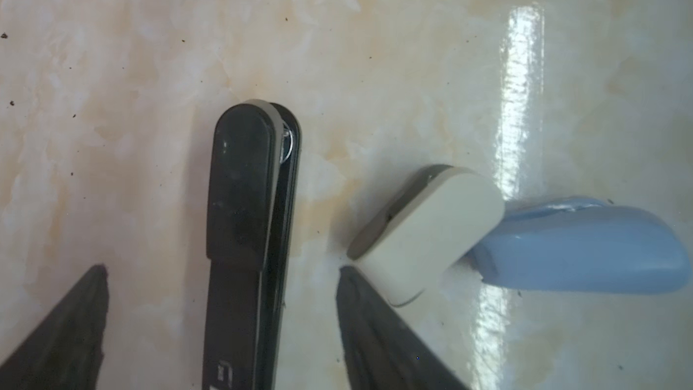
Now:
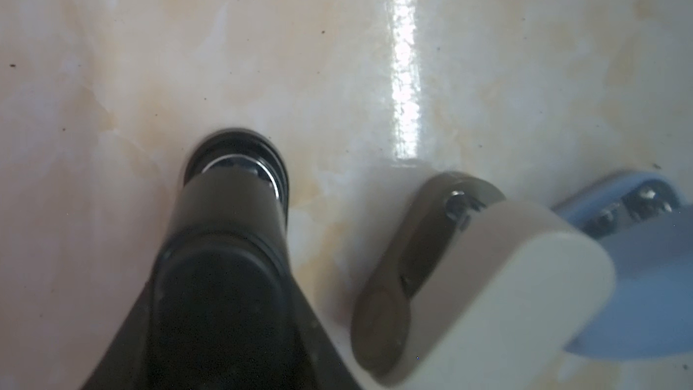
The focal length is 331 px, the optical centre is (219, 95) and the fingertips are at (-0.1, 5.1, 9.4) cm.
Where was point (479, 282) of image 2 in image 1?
[423, 200]
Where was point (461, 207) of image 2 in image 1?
[433, 174]
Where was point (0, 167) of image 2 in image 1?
[161, 94]
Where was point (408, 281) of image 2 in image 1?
[390, 214]
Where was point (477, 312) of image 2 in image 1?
[417, 216]
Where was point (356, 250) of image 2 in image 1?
[365, 199]
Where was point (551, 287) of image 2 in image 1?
[464, 208]
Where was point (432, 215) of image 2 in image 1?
[417, 182]
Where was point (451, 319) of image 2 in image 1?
[402, 220]
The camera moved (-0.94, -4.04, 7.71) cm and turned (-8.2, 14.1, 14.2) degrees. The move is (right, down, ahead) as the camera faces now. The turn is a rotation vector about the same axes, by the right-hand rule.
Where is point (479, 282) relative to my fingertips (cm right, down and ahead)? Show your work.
Same point in image 1: (423, 200)
Lens distortion: small
Corrected for the turn = (423, 200) rotated by (8.2, -14.1, -14.2) degrees = (332, 105)
Parallax in y = 105 - 282 = -177 px
Pixels from centre = 105 - 95 = 10 px
Depth = (focal length × move down - pixels from centre × move ahead) / parallax = (331 × (-4.04) - 10 × 7.71) / (-177) = (-1337.24 - 77.1) / (-177) = -1414.34 / (-177) = 8.0 cm
Right of the camera ≈ 6.3 cm
Down from the camera ≈ 4.3 cm
From the fingertips = (right, down, depth) - fingertips = (6.3, 4.3, 8.0) - (-0.1, 5.1, 9.4) = (6.4, -0.8, -1.4) cm
Would closing now pinch that exact spot? no
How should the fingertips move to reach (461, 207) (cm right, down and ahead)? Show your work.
Same point in image 1: (433, 174)
Lens distortion: small
Corrected for the turn = (433, 174) rotated by (8.2, -14.1, -14.2) degrees = (336, 81)
Parallax in y = 81 - 207 = -126 px
Pixels from centre = 81 - 95 = -14 px
Depth = (focal length × move down - pixels from centre × move ahead) / parallax = (331 × (-4.04) - (-14) × 7.71) / (-126) = (-1337.24 - (-107.94)) / (-126) = -1229.3 / (-126) = 9.8 cm
Right of the camera ≈ 7.2 cm
Down from the camera ≈ 3.1 cm
From the fingertips = (right, down, depth) - fingertips = (7.2, 3.1, 9.8) - (-0.1, 5.1, 9.4) = (7.3, -2.0, 0.4) cm
Would closing now pinch that exact spot? no
